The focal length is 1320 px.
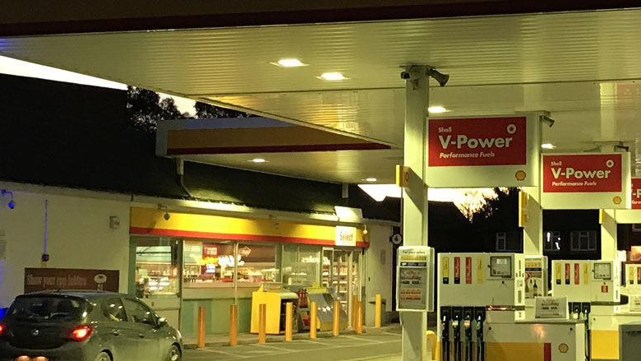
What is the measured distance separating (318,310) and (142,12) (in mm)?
21784

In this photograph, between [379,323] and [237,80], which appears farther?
[379,323]

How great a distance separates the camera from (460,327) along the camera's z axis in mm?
18815

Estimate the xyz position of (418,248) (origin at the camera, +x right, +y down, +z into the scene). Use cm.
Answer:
(140, 97, 1880)

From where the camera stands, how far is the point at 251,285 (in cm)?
3599

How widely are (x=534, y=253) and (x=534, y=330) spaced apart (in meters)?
4.42

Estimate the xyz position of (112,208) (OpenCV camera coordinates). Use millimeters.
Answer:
(-4688, 635, 30816)

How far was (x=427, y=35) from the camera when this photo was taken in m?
16.8

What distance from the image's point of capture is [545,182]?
81.7 ft

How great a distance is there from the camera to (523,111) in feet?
80.2

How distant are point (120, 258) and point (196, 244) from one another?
350cm

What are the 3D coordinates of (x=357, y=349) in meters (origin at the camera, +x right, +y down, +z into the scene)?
(0.86, 3.94, 31.04)

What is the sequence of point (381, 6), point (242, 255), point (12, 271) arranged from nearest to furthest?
point (381, 6) → point (12, 271) → point (242, 255)

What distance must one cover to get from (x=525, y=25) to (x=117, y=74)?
7465 mm

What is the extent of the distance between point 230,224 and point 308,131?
4191 millimetres

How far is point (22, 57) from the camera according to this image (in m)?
19.5

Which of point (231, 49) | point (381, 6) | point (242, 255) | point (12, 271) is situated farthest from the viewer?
point (242, 255)

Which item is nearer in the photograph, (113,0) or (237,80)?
(113,0)

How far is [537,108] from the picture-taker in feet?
78.7

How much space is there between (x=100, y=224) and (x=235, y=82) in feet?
32.4

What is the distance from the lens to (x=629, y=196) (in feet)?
88.1

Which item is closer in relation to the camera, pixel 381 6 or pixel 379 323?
pixel 381 6

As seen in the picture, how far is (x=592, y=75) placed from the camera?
1974 centimetres
